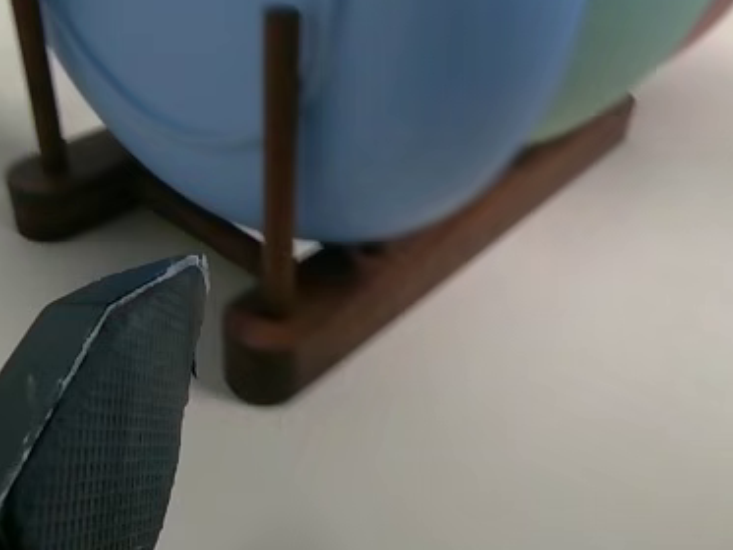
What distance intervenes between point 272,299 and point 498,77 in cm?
7.8

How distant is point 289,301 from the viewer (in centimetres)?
18.9

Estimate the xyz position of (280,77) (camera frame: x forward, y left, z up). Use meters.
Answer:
(0.150, 0.017, 0.039)

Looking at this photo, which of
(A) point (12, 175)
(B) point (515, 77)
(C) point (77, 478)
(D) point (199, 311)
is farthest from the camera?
(A) point (12, 175)

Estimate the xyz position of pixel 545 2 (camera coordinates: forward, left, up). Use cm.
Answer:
(13.1, -3.1, 4.8)

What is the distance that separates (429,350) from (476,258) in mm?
45

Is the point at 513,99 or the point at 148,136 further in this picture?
the point at 148,136

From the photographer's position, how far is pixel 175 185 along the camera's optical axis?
22.1 cm

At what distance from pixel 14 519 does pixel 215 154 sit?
0.142m

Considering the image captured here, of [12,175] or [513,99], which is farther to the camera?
[12,175]

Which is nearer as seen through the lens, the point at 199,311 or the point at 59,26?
the point at 199,311

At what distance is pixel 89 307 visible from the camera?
0.077 metres

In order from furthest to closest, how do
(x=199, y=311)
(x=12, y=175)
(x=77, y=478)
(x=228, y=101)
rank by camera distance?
(x=12, y=175)
(x=228, y=101)
(x=199, y=311)
(x=77, y=478)

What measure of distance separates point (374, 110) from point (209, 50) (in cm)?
4.5

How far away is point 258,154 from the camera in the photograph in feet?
0.590

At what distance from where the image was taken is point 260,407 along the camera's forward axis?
7.54 inches

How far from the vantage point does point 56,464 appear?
2.57 inches

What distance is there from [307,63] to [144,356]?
0.085 m

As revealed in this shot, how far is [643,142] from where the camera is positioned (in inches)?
12.36

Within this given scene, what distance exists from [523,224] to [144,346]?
0.194 meters

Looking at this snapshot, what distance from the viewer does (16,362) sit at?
71mm

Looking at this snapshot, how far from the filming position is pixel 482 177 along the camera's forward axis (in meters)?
0.170

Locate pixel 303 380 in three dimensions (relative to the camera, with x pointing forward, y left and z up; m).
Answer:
(0.193, 0.015, -0.025)
